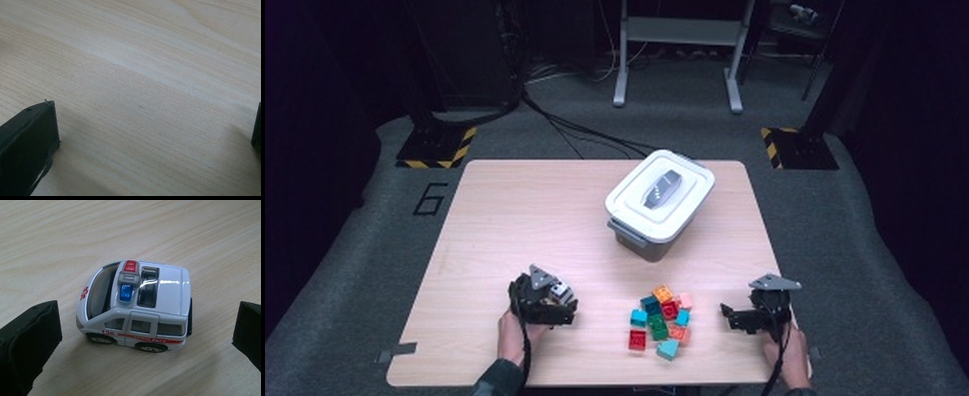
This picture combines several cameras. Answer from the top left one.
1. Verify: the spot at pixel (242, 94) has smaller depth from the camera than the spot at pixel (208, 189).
nope
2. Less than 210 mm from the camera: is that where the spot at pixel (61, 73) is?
yep
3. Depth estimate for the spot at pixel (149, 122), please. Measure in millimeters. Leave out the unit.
103
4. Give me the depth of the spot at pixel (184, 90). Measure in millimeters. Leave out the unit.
110
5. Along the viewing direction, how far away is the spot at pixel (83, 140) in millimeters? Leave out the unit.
99
